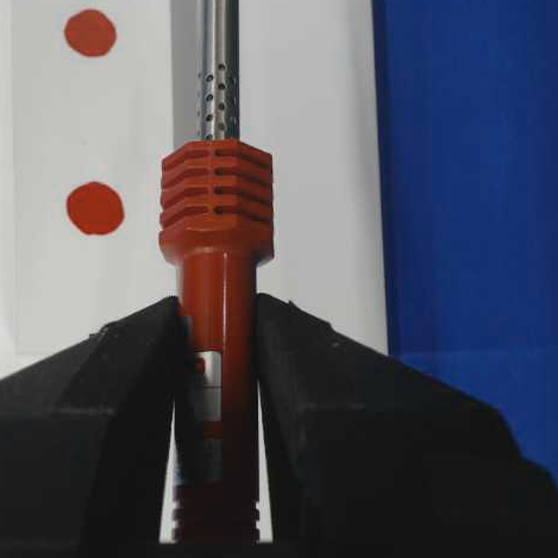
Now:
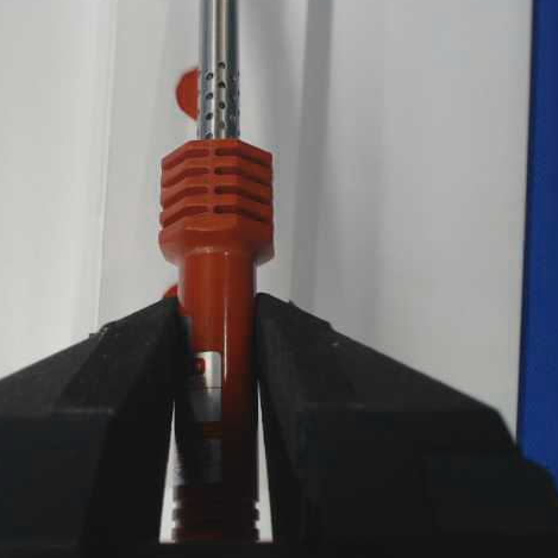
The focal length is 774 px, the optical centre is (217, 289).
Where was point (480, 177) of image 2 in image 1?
[339, 95]
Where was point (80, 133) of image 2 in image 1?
out of view
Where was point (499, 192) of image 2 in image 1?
[356, 106]
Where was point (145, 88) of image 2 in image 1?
[45, 35]
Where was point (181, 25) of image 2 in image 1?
out of view
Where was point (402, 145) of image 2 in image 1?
[271, 72]
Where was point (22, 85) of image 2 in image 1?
out of view
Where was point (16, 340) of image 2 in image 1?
out of view
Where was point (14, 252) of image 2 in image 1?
out of view
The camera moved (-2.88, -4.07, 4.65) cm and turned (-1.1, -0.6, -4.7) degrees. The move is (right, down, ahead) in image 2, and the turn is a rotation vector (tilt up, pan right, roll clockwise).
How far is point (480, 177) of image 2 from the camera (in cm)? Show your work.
In image 1: (339, 95)
Lens distortion: small
With the camera's turn undone = (339, 95) rotated by (1.1, 0.6, 4.7) degrees = (364, 90)
Disparity in x = 364 - 480 = -116 px
Pixels from centre = 364 - 217 = 147 px
Depth = (focal length × move right - pixels from centre × move ahead) / disparity = (774 × (-2.88) - 147 × 4.65) / (-116) = (-2229.12 - 683.55) / (-116) = -2912.67 / (-116) = 25.1 cm
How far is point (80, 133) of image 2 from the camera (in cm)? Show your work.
In image 1: out of view, so can't triangulate
Depth ≈ 22.9 cm
